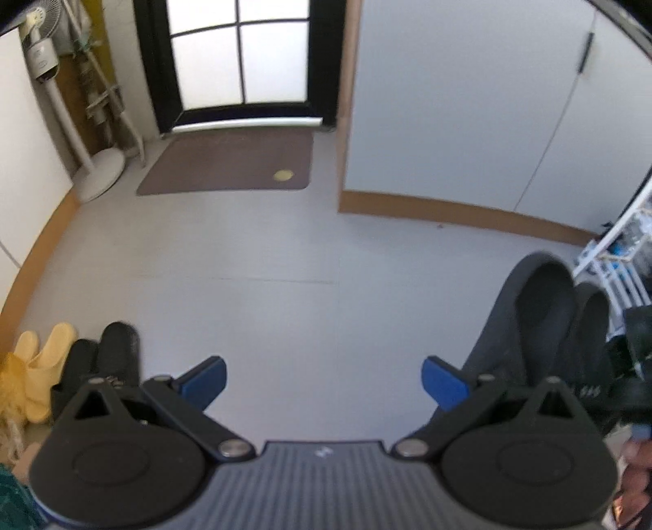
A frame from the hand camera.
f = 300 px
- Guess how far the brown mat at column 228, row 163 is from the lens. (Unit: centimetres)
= 90.5
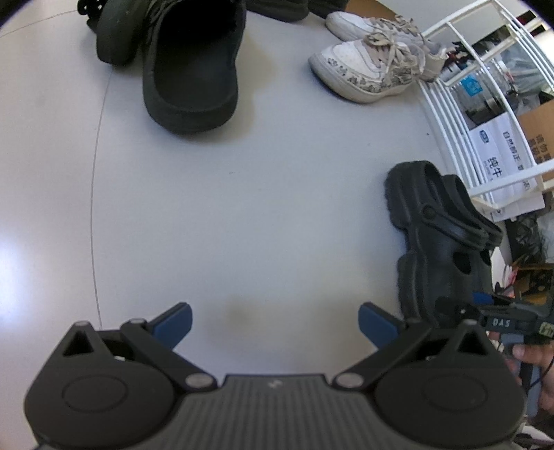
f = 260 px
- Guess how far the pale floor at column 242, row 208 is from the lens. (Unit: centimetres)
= 22.8
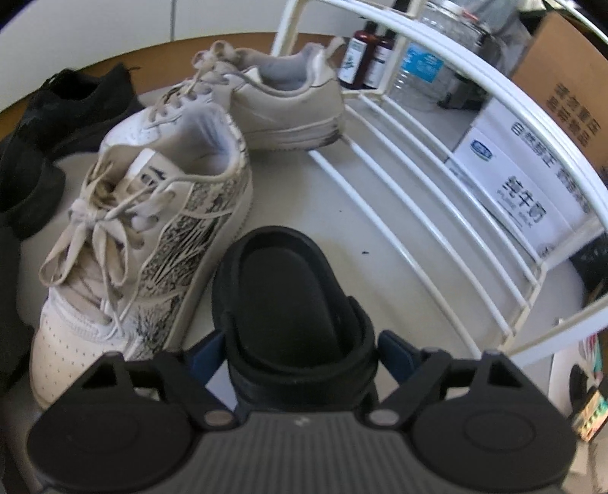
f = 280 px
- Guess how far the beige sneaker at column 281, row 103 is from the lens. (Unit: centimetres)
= 22.0
